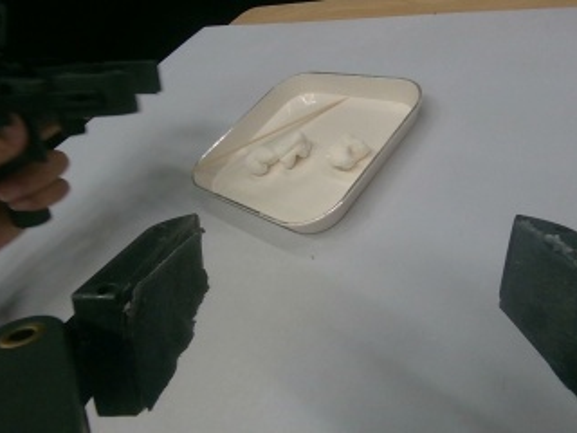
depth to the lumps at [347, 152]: 27.2 cm
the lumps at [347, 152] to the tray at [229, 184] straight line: 10.2 cm
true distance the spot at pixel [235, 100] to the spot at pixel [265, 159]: 14.6 cm
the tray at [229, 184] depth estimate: 32.0 cm
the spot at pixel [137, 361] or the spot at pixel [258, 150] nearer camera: the spot at pixel [137, 361]
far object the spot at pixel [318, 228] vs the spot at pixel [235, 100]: the spot at pixel [235, 100]
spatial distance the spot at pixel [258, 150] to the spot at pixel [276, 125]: 5.1 cm
